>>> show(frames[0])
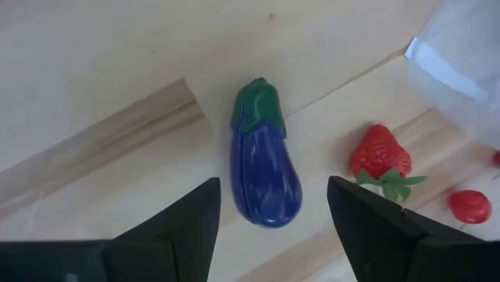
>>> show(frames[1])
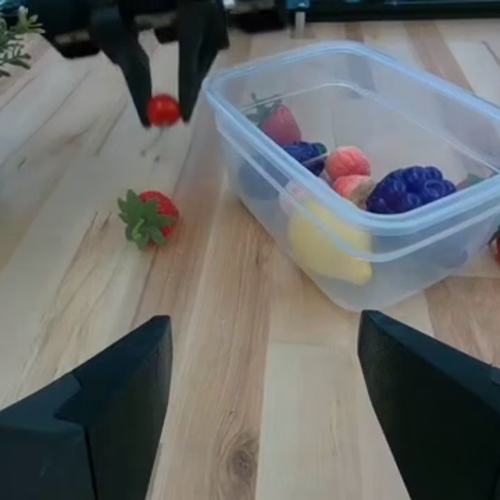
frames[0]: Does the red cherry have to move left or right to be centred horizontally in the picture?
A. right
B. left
B. left
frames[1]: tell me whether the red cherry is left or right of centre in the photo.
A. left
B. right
A. left
